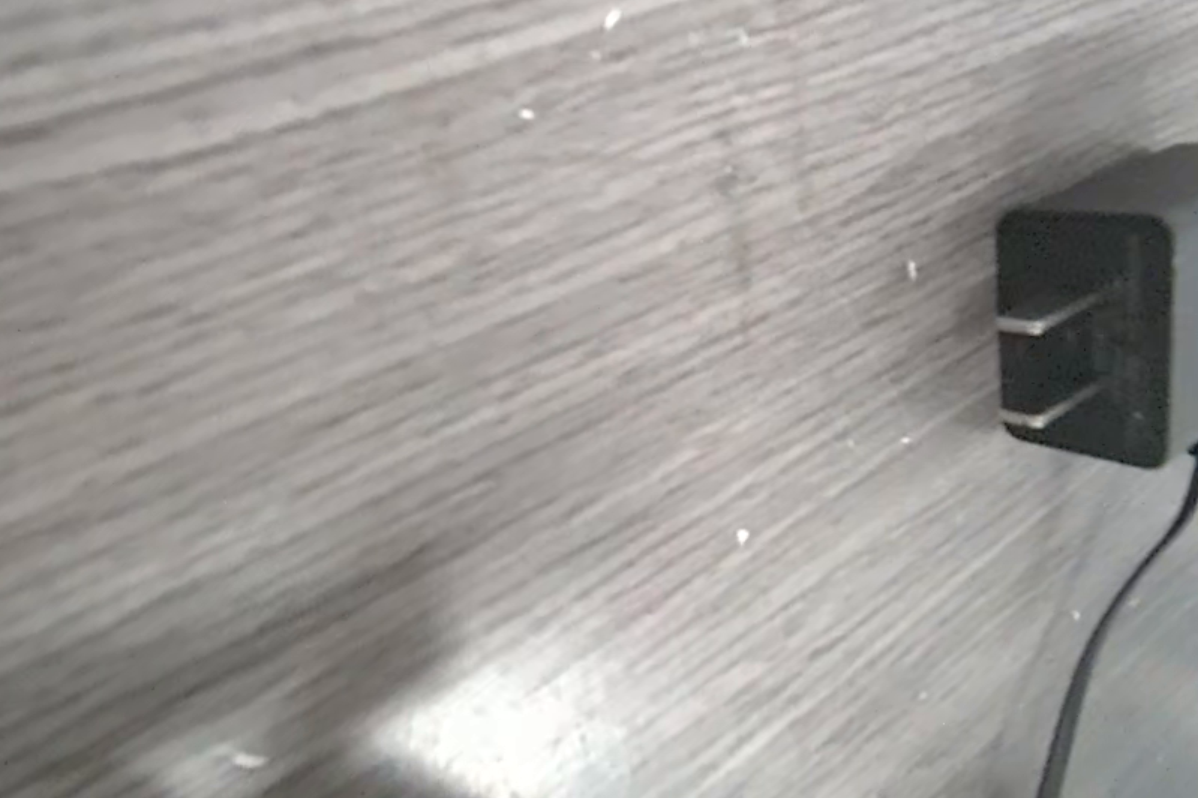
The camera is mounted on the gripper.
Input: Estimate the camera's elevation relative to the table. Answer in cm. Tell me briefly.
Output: It's 9.1 cm up.
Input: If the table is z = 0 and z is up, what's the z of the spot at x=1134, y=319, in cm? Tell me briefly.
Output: It's 1.9 cm up.
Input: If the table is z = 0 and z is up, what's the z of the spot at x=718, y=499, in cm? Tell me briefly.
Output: It's 0.0 cm up.
